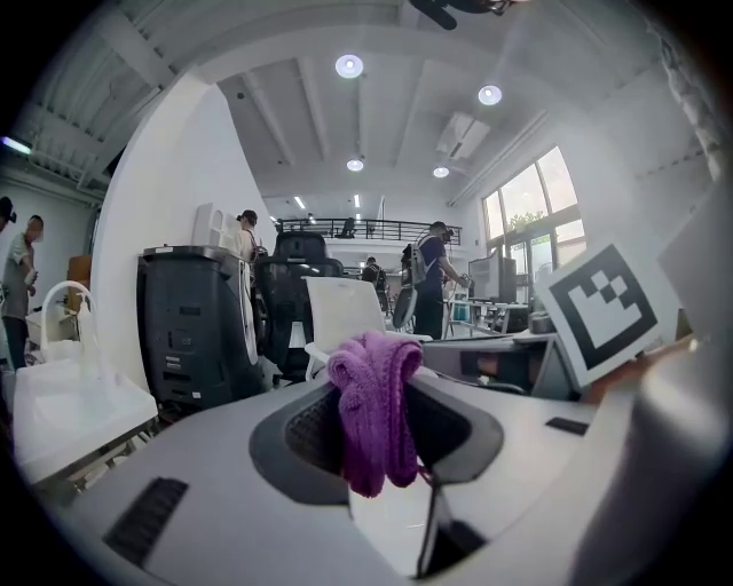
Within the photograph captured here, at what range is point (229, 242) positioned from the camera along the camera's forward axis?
6.294ft

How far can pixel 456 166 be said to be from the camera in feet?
13.291

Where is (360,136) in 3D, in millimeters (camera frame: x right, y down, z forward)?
(-231, -4336, 3851)

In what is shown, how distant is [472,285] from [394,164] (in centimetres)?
513.5

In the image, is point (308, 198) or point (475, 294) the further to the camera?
point (308, 198)

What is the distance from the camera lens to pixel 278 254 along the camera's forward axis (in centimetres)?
89.3

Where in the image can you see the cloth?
(372,418)

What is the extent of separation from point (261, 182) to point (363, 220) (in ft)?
12.043

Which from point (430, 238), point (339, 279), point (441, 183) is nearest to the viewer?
point (339, 279)

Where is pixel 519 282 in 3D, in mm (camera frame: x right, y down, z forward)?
(2130, -147, 1995)

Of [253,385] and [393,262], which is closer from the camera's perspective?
[253,385]

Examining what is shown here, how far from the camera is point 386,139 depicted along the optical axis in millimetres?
3972

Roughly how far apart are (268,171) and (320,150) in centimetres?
179.4

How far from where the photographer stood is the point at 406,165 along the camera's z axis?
4778mm

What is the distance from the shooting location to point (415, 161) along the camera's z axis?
4595 millimetres

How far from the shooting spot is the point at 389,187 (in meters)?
5.268

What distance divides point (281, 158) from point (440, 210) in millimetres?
5408

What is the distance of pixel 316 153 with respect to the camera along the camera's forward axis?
436.4 cm
